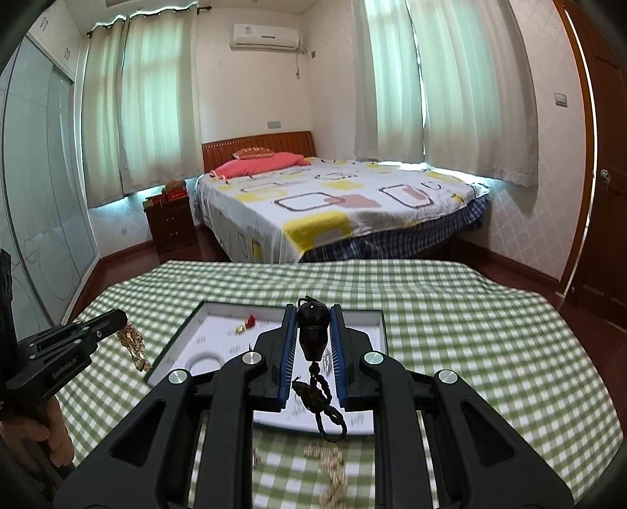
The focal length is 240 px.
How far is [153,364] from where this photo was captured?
27.4cm

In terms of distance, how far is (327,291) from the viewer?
0.470m

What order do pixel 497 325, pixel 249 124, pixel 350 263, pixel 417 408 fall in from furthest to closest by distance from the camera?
pixel 249 124 > pixel 350 263 > pixel 497 325 > pixel 417 408

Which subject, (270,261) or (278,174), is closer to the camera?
(270,261)

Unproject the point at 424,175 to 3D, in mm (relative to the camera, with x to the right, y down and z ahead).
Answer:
(741, -515, 1430)

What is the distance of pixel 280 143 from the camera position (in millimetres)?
2651

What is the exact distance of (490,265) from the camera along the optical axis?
1391 mm

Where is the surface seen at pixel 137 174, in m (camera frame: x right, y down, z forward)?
(-1.747, -0.771, 1.834)

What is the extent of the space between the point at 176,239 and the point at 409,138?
2237 mm

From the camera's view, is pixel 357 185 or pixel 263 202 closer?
pixel 263 202

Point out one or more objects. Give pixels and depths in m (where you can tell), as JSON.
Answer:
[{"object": "pale beaded strand", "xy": [333, 470]}, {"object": "tablecloth", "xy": [470, 333], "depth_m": 0.333}, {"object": "dark pendant", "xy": [312, 333], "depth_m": 0.111}]

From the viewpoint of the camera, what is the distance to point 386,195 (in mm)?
1012

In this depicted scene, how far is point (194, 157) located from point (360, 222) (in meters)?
2.097

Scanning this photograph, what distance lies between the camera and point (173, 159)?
2047 millimetres

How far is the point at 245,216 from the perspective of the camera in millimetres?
914

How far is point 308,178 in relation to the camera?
4.892 feet

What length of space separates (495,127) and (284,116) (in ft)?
7.717

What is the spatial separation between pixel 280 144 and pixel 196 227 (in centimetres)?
137.2
